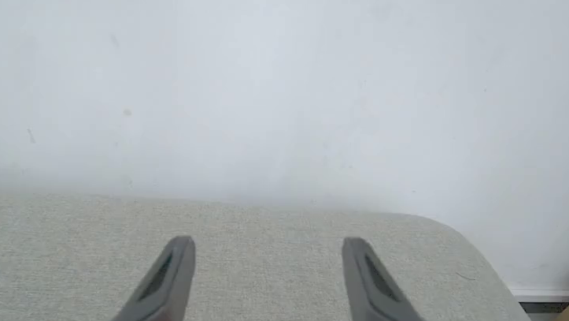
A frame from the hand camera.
Depth reading at point <463, 274>?
a. 42.6 cm b. 22.4 cm
a. 42.6 cm
Depth reading at point <410, 112>?
a. 54.8 cm b. 172.1 cm c. 304.9 cm d. 97.2 cm
a. 54.8 cm
Depth reading at point <400, 312>?
a. 7.6 cm b. 16.2 cm
a. 7.6 cm
Depth reading at point <499, 220>?
a. 47.3 cm b. 101.9 cm c. 69.4 cm
c. 69.4 cm
Depth reading at point <109, 167>?
a. 54.6 cm b. 115.5 cm c. 244.6 cm d. 518.0 cm
a. 54.6 cm
Depth reading at point <67, 5>?
a. 22.9 cm b. 42.2 cm c. 12.4 cm
b. 42.2 cm
Length of the straight line joining point <339, 298> and point <410, 112>?
a. 66.0 cm b. 97.4 cm c. 44.7 cm d. 30.3 cm
d. 30.3 cm
From the camera, how far is point <339, 298>?
a. 34.8 cm b. 61.7 cm
a. 34.8 cm
